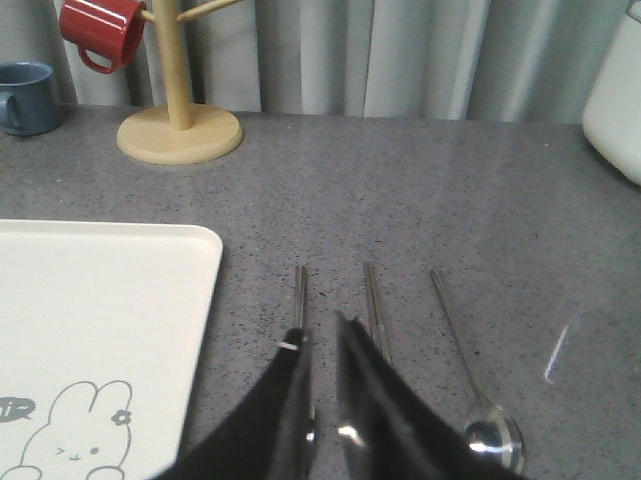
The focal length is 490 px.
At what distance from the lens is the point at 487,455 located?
30.1cm

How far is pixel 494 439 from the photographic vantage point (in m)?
0.308

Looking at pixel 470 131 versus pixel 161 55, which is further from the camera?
pixel 470 131

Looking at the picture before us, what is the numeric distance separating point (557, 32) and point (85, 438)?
0.670 meters

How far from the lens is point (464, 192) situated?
0.537m

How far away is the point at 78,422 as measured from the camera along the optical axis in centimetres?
30.4

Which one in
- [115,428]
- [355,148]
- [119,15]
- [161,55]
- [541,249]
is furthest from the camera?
[355,148]

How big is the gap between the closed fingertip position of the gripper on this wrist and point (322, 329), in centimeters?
26.1

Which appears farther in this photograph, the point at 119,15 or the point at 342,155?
the point at 342,155

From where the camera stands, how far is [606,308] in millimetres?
404

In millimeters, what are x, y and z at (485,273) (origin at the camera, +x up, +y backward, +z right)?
(-39, -432, 147)

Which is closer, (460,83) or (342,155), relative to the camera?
(342,155)

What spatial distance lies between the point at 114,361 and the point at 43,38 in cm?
50.2

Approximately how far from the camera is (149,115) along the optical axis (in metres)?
0.626

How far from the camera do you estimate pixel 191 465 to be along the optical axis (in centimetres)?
6.4

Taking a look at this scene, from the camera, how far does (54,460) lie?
28.5 cm

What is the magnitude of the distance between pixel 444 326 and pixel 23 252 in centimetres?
35.6

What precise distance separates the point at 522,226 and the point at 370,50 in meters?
0.305

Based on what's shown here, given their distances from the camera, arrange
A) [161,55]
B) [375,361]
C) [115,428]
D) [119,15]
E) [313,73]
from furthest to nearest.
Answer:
1. [313,73]
2. [161,55]
3. [119,15]
4. [115,428]
5. [375,361]

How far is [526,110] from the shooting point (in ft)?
2.274

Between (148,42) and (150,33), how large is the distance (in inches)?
0.58

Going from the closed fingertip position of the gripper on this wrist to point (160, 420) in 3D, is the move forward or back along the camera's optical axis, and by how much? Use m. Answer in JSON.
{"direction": "forward", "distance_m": 0.192}

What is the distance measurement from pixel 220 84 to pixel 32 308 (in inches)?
15.52

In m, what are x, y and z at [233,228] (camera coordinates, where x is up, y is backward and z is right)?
(0.000, -0.469, -0.079)

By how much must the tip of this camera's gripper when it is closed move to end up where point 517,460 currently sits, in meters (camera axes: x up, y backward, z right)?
(-0.107, -0.182, 0.117)

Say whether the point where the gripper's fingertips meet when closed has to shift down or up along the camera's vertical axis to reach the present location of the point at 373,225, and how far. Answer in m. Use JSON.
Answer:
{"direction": "up", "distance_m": 0.035}

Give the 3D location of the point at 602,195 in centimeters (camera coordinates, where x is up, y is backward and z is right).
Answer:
(3.6, -54.2, 31.1)
